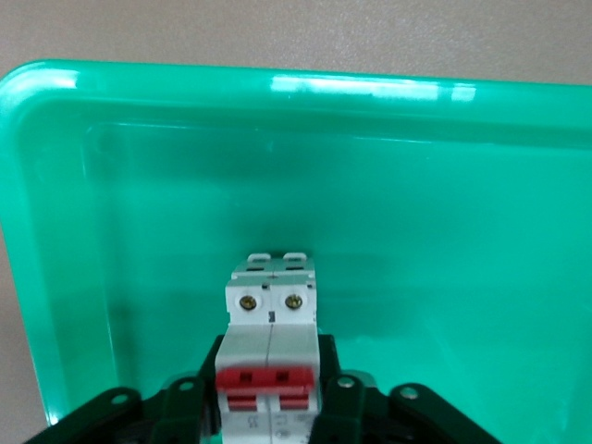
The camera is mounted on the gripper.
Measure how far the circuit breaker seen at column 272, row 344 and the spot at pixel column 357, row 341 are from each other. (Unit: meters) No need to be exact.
0.08 m

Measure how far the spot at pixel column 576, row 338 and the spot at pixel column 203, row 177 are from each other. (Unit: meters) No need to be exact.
0.21 m

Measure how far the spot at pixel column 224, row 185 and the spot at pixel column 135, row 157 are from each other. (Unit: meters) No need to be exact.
0.04 m

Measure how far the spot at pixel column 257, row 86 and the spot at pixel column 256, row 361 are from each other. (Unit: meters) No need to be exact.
0.10 m

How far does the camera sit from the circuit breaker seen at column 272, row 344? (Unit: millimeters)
133 mm

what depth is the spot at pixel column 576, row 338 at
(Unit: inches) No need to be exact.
7 in

